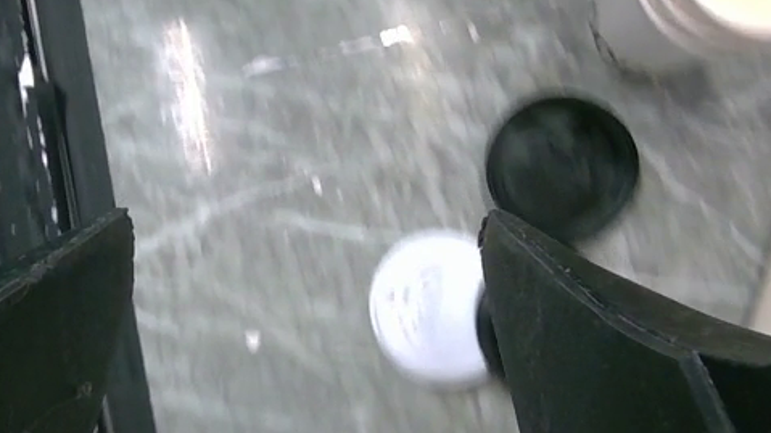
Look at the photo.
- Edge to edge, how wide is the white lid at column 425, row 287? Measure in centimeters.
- 6.2 cm.
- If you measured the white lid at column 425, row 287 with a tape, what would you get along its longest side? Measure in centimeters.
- 8.9 cm.
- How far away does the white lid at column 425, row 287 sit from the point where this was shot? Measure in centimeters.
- 37.7 cm.
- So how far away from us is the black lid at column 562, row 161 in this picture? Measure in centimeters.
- 39.5 cm.
